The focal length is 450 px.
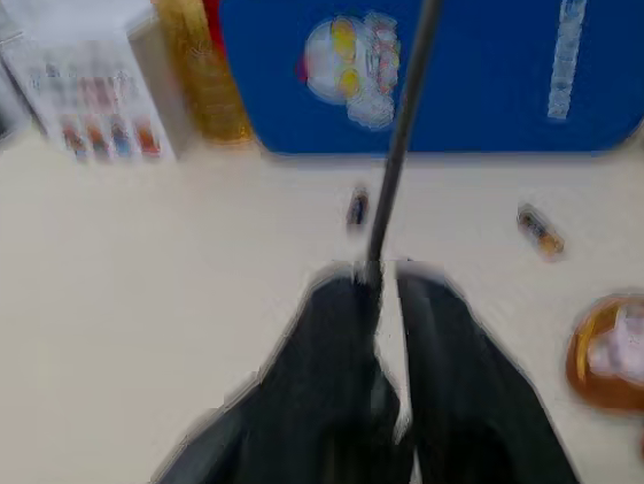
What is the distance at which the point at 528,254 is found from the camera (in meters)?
0.344

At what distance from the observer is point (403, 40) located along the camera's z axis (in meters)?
0.394

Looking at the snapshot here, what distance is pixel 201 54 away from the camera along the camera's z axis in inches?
19.35

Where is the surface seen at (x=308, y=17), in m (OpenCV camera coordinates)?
(-0.012, -0.201, 0.401)

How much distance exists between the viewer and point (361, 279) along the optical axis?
88 millimetres

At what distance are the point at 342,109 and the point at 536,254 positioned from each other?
0.229 meters

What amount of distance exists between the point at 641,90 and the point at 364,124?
242mm

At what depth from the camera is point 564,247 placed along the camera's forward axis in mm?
343

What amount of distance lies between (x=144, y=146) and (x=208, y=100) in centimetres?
10.1

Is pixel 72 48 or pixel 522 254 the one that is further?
pixel 72 48

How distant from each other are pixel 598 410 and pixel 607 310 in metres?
0.059

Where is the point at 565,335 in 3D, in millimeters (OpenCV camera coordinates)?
(158, 60, 288)

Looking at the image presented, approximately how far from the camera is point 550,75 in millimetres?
381

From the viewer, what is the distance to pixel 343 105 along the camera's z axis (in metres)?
0.445

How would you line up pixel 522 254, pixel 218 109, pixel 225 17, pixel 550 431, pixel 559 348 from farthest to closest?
pixel 218 109 → pixel 225 17 → pixel 522 254 → pixel 559 348 → pixel 550 431

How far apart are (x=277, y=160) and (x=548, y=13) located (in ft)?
0.962

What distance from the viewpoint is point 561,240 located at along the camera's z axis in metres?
0.344

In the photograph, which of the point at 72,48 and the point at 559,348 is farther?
the point at 72,48

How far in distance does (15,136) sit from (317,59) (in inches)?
20.73

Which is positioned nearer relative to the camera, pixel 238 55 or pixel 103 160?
pixel 238 55

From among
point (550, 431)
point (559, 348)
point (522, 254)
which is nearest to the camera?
point (550, 431)

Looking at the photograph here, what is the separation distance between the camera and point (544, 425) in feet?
0.208

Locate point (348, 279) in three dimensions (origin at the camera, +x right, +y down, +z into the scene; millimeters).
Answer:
(5, 7, 88)
